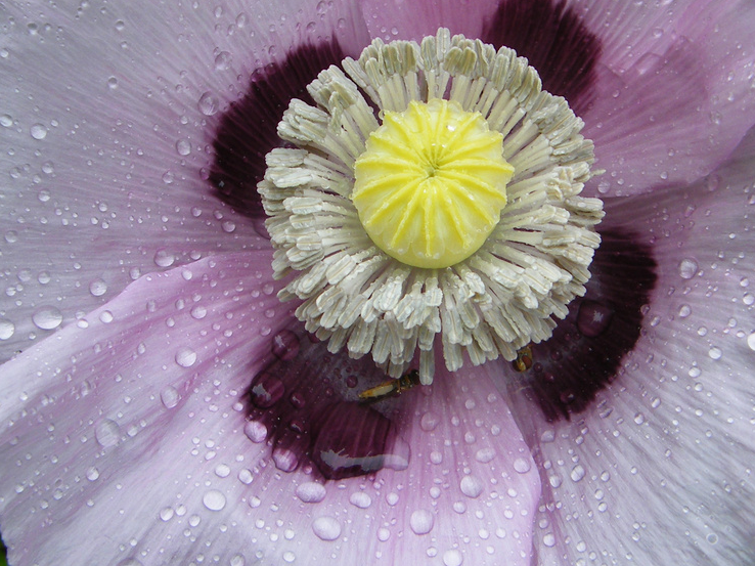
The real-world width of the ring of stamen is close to 37 millimetres.
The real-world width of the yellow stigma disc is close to 18 millimetres.
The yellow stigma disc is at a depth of 123 millimetres.
